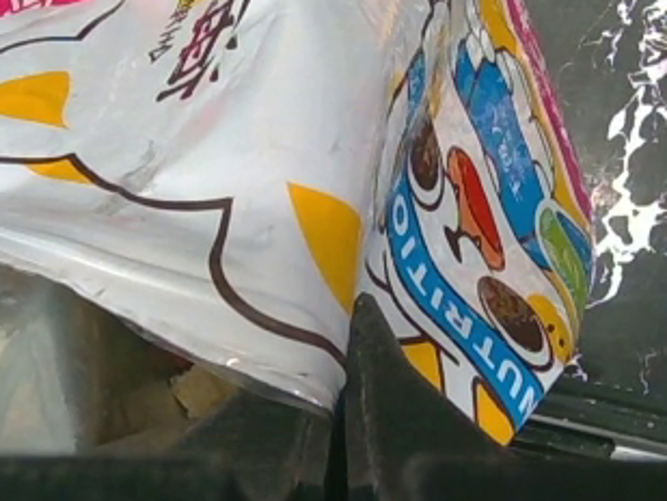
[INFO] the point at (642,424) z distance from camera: 47 centimetres
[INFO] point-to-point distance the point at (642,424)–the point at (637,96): 18 centimetres
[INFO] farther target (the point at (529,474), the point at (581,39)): The point at (581,39)
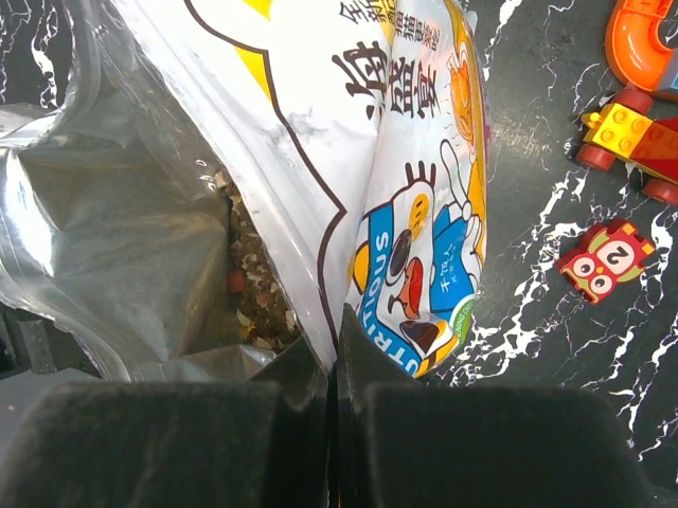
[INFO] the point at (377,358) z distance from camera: 9 centimetres
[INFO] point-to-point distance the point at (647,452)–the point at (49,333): 54 centimetres
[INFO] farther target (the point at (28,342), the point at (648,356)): The point at (648,356)
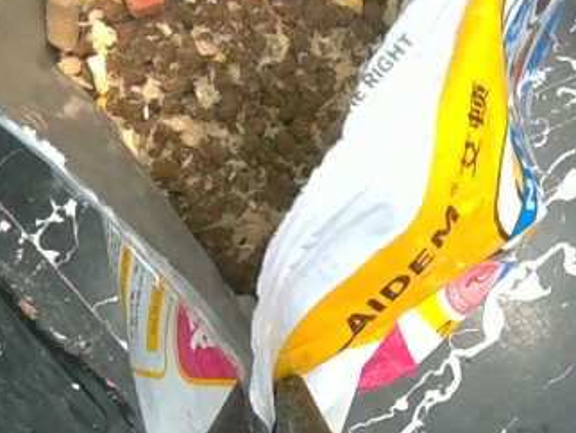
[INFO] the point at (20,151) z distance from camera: 40 centimetres
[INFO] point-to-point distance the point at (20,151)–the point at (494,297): 28 centimetres
